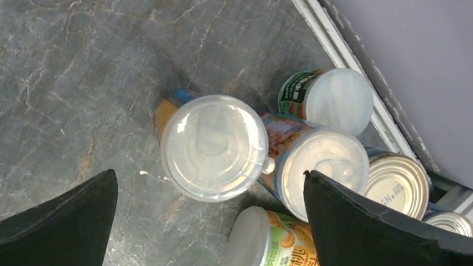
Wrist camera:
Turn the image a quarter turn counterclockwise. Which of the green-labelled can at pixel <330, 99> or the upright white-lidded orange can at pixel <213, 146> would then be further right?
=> The upright white-lidded orange can
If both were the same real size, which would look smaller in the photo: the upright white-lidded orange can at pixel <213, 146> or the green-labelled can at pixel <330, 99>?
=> The green-labelled can
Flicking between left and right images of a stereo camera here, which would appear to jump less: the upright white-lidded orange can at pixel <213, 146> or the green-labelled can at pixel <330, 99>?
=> The green-labelled can
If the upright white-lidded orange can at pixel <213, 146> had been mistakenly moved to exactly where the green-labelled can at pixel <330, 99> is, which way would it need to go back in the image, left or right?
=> Left
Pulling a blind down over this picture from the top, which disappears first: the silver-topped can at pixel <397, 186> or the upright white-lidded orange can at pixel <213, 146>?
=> The upright white-lidded orange can
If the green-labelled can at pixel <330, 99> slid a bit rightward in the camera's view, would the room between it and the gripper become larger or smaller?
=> Larger
